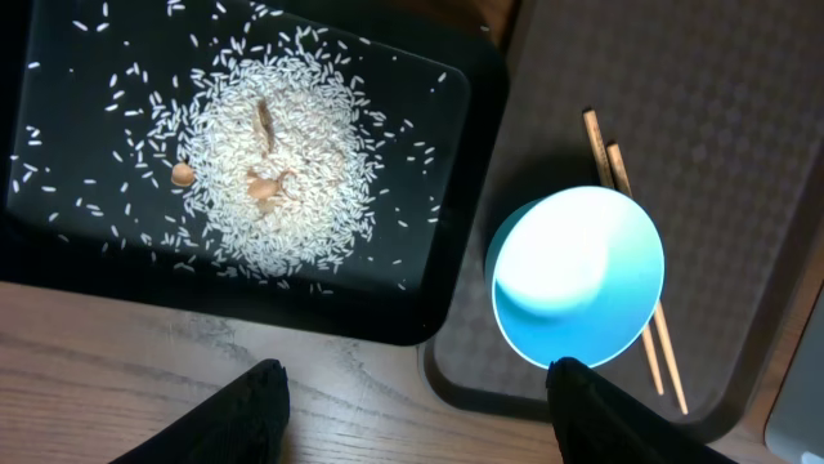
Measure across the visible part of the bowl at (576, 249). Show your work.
Actual span ≈ 11.7 cm
Edges: (555, 194), (601, 363)
Span in pixels = √((601 − 555)² + (363 − 194)²) = 175 px
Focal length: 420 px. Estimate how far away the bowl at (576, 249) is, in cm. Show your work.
Depth = focal length × actual span ÷ span in pixels = 420 × 11.7 ÷ 175 = 28.1 cm
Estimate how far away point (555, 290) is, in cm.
31.0
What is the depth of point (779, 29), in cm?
31.5
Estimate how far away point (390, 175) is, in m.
0.276
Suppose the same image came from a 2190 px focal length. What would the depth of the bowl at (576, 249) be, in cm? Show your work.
Depth = focal length × actual span ÷ span in pixels = 2190 × 11.7 ÷ 175 = 146.4 cm
